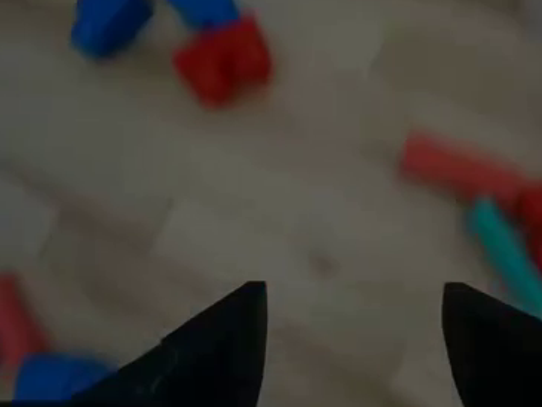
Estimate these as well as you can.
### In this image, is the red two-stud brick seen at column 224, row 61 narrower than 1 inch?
No.

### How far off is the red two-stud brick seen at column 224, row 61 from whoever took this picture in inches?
The red two-stud brick seen at column 224, row 61 sits about 12.9 inches away.

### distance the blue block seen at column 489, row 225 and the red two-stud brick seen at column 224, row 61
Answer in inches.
My estimate is 8.0 inches.

